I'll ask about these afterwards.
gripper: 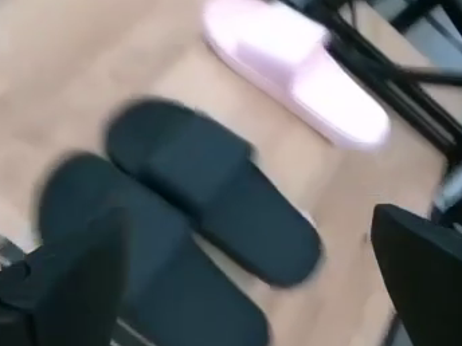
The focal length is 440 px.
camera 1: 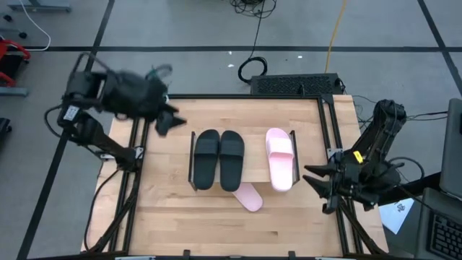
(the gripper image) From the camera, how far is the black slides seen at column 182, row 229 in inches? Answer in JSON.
{"answer_in": 14.1}
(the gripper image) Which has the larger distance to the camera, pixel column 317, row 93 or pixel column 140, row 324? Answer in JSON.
{"answer": "pixel column 317, row 93"}
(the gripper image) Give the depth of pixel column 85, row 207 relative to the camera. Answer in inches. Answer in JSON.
{"answer_in": 13.9}
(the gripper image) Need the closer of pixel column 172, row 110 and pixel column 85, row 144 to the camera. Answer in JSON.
{"answer": "pixel column 172, row 110"}
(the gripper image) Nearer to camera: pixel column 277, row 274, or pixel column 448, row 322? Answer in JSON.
{"answer": "pixel column 448, row 322"}
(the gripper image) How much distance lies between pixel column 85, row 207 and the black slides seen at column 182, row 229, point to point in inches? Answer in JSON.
{"answer_in": 3.2}
